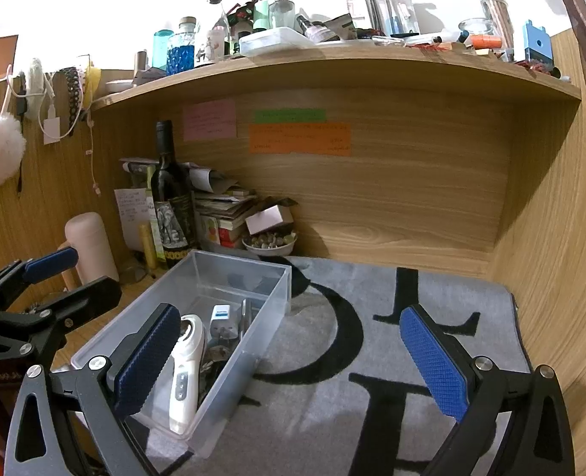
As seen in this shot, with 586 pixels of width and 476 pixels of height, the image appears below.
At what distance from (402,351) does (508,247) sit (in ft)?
0.94

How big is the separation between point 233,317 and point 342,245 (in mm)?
297

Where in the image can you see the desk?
[530, 224]

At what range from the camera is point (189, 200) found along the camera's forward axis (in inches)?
17.02

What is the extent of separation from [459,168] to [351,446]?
0.46m

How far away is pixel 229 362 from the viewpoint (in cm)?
21.2

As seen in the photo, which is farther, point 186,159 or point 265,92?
point 186,159

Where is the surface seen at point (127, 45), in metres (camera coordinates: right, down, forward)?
(-0.435, -0.505, 0.447)

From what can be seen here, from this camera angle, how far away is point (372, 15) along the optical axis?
306 mm

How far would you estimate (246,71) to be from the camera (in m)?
0.27

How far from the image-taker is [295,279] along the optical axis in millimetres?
454

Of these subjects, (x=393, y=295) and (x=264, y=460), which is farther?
(x=393, y=295)

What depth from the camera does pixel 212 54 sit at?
0.944ft

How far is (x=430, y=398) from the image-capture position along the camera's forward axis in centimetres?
22.5

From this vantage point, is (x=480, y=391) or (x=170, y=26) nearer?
(x=480, y=391)

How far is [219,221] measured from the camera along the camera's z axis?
48.9 centimetres

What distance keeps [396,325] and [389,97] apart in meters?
0.38

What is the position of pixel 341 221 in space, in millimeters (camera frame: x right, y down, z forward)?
(97, -33, 525)
